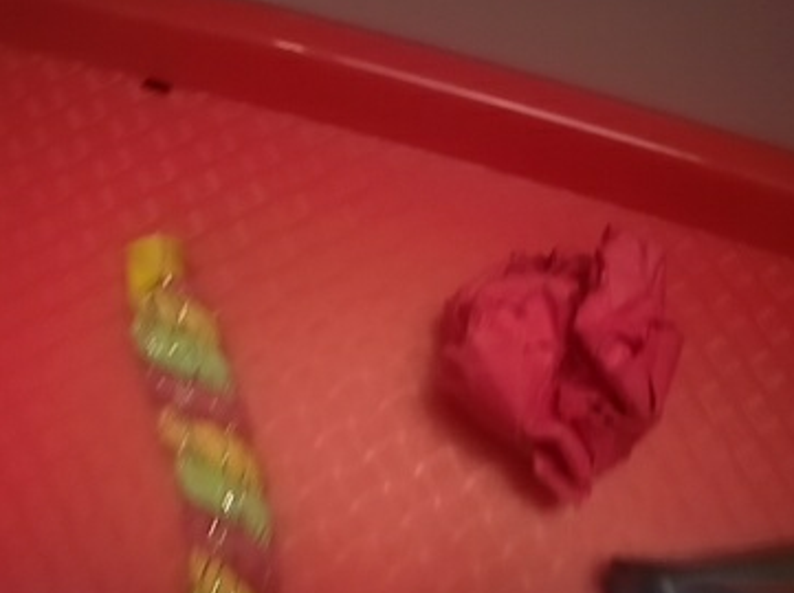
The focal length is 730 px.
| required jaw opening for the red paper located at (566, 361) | 5.1 cm |
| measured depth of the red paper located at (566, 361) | 14.4 cm |
